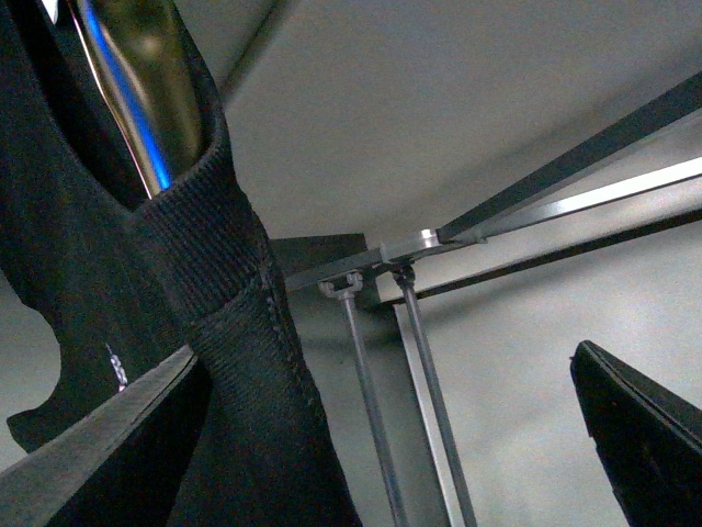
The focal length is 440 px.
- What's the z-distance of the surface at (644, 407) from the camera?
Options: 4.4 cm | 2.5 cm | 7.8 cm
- 7.8 cm
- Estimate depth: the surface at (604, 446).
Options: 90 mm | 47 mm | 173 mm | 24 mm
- 90 mm
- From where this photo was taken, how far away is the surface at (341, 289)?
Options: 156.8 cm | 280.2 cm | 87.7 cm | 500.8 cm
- 87.7 cm
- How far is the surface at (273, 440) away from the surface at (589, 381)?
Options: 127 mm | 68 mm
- 68 mm
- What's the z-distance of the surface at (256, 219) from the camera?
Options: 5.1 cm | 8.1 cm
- 8.1 cm
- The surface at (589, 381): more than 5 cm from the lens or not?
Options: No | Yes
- Yes
